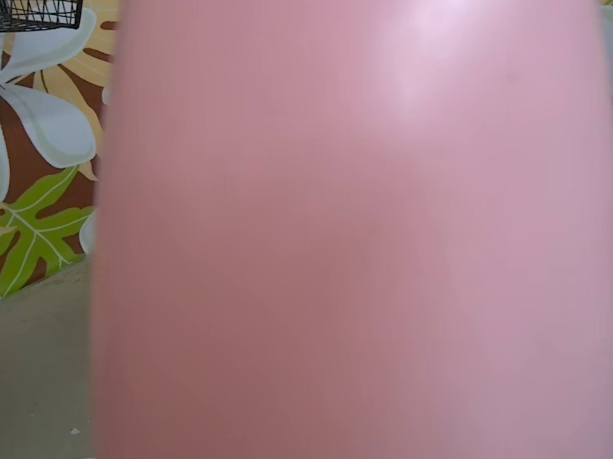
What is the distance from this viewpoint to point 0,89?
0.533m

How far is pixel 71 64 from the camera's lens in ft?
1.938

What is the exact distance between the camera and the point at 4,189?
557 millimetres

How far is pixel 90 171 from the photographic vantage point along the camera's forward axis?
64.1cm

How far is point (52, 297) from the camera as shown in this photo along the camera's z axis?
1.769ft

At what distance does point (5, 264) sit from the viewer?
57.6 cm

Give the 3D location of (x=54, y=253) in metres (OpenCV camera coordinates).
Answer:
(-0.333, 0.031, 0.622)

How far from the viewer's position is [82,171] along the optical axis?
24.88 inches

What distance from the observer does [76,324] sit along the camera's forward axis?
0.494 m

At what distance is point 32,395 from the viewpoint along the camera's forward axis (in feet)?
1.344
